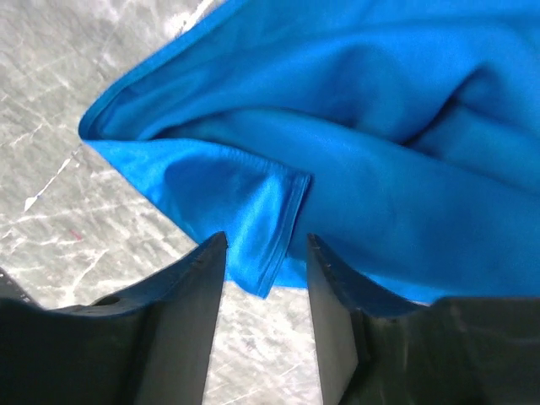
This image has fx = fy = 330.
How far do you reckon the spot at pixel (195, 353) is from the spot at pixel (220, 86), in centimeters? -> 12.3 cm.
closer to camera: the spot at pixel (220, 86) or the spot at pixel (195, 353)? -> The spot at pixel (195, 353).
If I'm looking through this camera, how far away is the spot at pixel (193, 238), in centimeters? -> 21.2 cm.
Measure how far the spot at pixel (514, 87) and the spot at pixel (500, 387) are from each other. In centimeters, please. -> 13.2 cm.
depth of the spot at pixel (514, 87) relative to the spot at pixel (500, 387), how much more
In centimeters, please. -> 9.5 cm.
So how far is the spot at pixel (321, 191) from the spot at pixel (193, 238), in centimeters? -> 9.4 cm.
